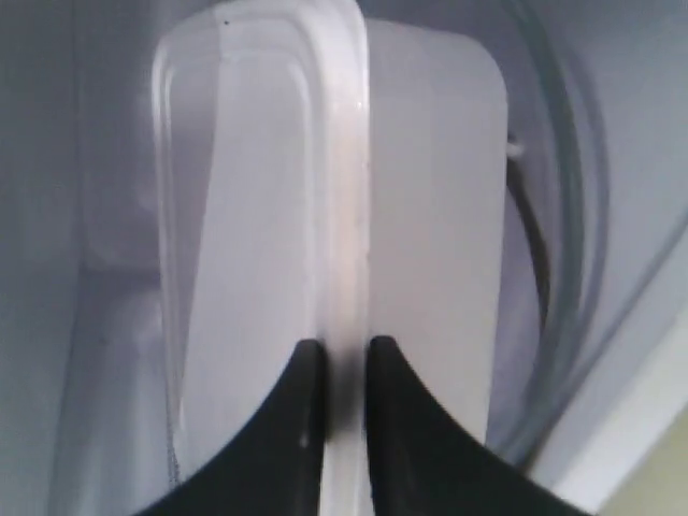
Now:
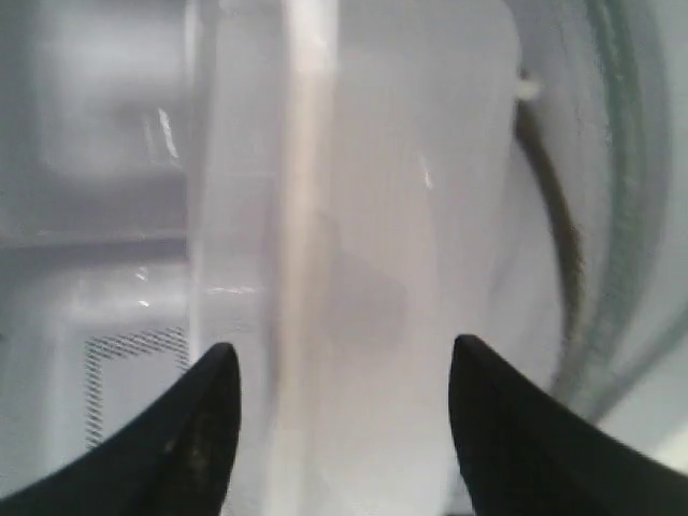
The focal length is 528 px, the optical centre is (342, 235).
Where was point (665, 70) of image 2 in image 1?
[605, 142]
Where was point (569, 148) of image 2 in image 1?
[545, 194]
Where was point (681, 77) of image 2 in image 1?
[614, 147]
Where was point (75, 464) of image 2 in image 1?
on the gripper
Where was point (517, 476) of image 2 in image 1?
on the gripper
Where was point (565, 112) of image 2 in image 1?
[542, 168]
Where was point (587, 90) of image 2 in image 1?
[556, 154]
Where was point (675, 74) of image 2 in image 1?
[611, 145]
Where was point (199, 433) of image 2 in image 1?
on the gripper
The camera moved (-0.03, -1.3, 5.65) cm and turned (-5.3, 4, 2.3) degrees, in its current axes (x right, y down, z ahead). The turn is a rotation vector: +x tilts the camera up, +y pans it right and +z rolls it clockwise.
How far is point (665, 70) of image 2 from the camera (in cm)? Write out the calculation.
In image 1: (605, 142)
Lens distortion: small
With the camera's turn undone = (605, 142) rotated by (5.3, -4, -2.3) degrees = (561, 85)
Disparity in x = 561 - 665 = -104 px
Pixels from centre = 561 - 342 = 219 px
Depth = (focal length * move right - pixels from centre * move ahead) / disparity = (528 * (-0.03) - 219 * 5.65) / (-104) = (-15.84 - 1237.35) / (-104) = -1253.19 / (-104) = 12.0 cm
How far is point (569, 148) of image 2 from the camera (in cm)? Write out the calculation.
In image 1: (545, 194)
Lens distortion: small
With the camera's turn undone = (545, 194) rotated by (5.3, -4, -2.3) degrees = (503, 139)
Disparity in x = 503 - 569 = -66 px
Pixels from centre = 503 - 342 = 161 px
Depth = (focal length * move right - pixels from centre * move ahead) / disparity = (528 * (-0.03) - 161 * 5.65) / (-66) = (-15.84 - 909.65) / (-66) = -925.49 / (-66) = 14.0 cm
